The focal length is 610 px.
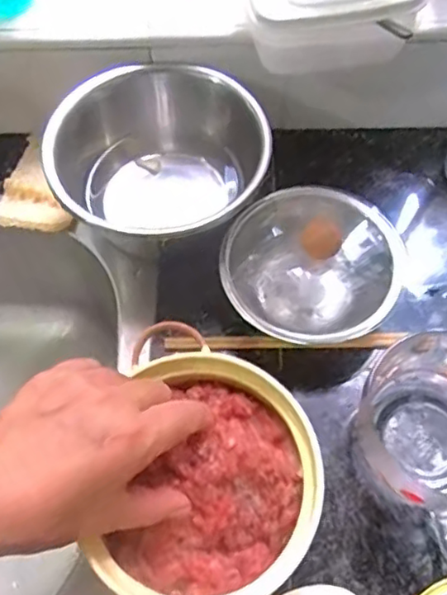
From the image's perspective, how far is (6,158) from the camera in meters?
0.577

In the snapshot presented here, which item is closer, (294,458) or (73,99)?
(294,458)

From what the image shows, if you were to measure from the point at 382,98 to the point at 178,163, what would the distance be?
0.196 m

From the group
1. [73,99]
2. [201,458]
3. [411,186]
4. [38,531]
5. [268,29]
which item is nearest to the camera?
[38,531]

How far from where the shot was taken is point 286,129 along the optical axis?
0.588 meters

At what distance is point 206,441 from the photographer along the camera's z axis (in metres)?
0.382

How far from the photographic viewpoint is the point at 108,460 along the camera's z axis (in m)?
0.312

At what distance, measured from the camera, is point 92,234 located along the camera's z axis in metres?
0.533

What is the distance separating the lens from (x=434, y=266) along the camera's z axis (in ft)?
1.692

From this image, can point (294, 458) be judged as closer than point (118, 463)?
No

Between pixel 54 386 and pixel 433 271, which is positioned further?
pixel 433 271

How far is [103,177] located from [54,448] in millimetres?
309

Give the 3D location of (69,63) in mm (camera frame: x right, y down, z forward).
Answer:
(-132, -202, 523)

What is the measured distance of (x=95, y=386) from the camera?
1.081ft

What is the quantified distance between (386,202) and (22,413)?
37.6 centimetres

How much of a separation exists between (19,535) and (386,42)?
41.4cm

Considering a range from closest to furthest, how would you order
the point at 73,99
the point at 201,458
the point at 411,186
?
the point at 201,458
the point at 73,99
the point at 411,186

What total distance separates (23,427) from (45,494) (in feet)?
0.119

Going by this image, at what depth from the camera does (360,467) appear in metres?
0.442

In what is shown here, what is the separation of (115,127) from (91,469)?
1.097ft

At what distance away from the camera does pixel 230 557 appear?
38.9 cm

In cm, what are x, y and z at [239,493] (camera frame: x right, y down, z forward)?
(1.0, 12.4, 39.3)

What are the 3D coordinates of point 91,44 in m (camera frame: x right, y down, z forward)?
(-0.111, -0.212, 0.506)
